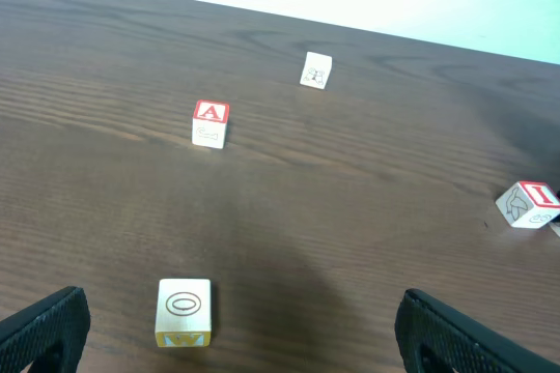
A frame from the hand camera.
> How much left-right adjustment before the fingers are lined up with the pale block seen at (316, 68)?
A. right by 9cm B. left by 9cm
A
> Along the approach axis only, how far from the fingertips to the pale block seen at (316, 68)?
A. 34cm B. 61cm C. 107cm D. 19cm
A
